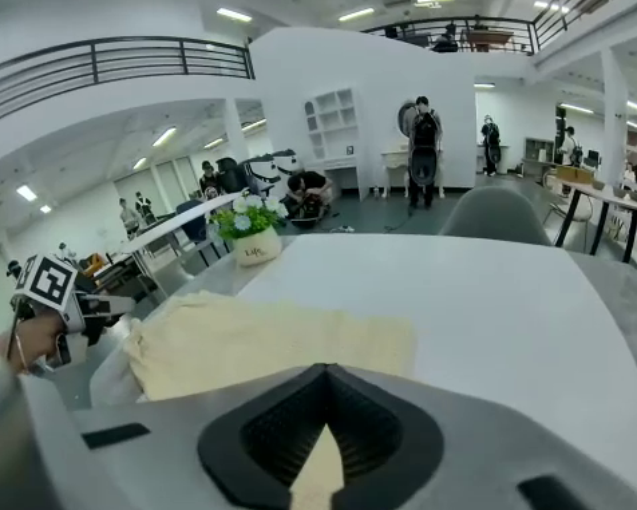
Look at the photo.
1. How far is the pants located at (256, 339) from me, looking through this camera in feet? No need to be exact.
1
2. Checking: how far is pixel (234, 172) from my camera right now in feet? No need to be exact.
8
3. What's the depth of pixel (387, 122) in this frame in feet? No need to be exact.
10
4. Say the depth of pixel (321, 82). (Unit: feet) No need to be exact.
10
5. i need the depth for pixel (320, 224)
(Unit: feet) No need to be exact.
9
